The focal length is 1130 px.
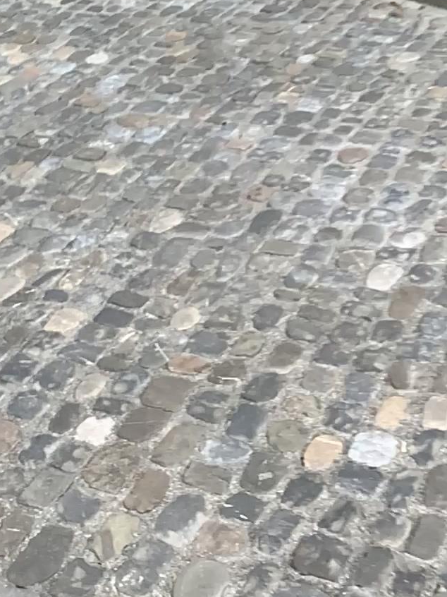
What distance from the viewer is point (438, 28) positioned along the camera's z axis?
4.56m

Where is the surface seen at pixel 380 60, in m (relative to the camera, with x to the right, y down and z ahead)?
(0.58, -0.88, 4.23)

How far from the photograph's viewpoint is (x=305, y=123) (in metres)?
3.75

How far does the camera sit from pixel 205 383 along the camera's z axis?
2484mm

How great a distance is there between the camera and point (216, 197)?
10.8 feet

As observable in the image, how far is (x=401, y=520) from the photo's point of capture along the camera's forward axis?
2110 mm

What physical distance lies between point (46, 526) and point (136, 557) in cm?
19

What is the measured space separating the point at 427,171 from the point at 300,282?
778 millimetres

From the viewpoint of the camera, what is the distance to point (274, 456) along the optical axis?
7.43ft

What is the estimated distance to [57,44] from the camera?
440cm

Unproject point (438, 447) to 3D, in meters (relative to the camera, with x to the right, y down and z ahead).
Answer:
(0.42, 0.29, 2.29)

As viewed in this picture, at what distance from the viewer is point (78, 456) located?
2271 millimetres

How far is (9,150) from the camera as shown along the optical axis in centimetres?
360

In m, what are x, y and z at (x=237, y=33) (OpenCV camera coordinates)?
(0.05, -1.05, 4.45)
